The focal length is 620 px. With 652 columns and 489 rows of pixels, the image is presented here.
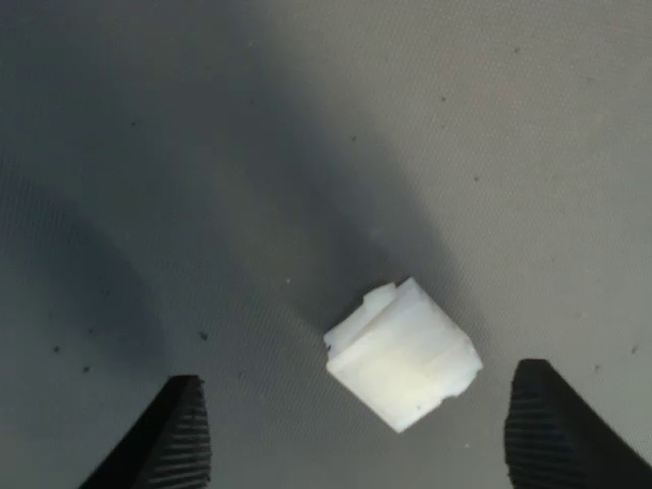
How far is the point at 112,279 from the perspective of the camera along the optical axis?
4.66 inches

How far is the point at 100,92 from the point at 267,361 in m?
0.062

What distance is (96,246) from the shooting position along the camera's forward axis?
11.5cm

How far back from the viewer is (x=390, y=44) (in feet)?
0.343

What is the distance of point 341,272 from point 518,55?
0.051 meters

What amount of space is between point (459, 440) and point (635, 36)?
94 mm

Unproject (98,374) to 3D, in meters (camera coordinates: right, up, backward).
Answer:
(-0.047, -0.026, -0.127)

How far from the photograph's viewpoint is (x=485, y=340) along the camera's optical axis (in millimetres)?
135

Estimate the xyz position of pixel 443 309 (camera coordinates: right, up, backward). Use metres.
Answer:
(0.024, -0.013, -0.130)

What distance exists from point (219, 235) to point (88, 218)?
0.077 feet

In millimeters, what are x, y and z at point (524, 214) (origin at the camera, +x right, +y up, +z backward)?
(39, 6, -123)

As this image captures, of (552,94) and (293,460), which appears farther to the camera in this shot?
(293,460)

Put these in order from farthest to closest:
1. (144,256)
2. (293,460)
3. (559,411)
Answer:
1. (293,460)
2. (144,256)
3. (559,411)

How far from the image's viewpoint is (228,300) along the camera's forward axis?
0.123 m

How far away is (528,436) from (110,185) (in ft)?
0.273

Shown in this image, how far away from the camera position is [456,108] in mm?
111

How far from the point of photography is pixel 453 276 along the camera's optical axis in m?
0.127

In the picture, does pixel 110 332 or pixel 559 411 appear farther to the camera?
pixel 110 332

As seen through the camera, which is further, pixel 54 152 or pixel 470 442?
pixel 470 442

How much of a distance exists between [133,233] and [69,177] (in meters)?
0.015

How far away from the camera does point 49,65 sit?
100 millimetres

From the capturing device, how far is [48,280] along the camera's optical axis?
0.117 m

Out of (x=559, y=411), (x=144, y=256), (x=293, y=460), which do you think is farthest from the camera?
(x=293, y=460)
